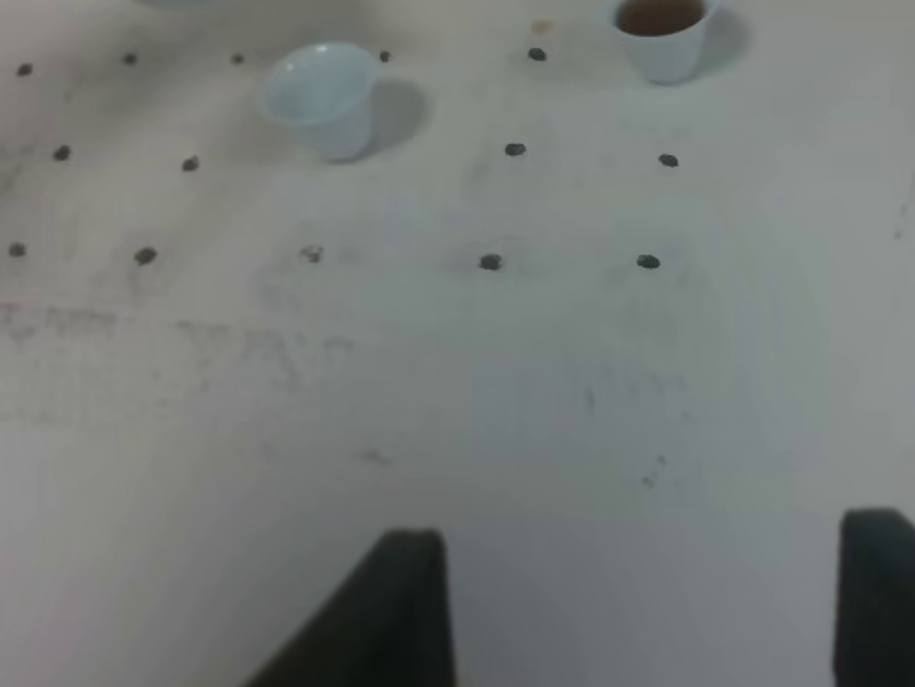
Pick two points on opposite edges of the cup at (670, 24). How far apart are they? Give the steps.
Actual span ≈ 5.0 cm
Edges: (611, 3), (705, 37)
Span in pixels = √((705 - 611)² + (37 - 3)²) = 100 px
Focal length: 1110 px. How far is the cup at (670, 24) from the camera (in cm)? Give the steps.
Distance from the camera = focal length × actual span / span in pixels = 1110 × 5.0 / 100 = 55.5 cm
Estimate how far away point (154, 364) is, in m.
0.49
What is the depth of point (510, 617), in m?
0.39
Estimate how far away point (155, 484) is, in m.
0.45
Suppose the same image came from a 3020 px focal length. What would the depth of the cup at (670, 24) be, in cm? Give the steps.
Distance from the camera = focal length × actual span / span in pixels = 3020 × 5.0 / 100 = 151.0 cm
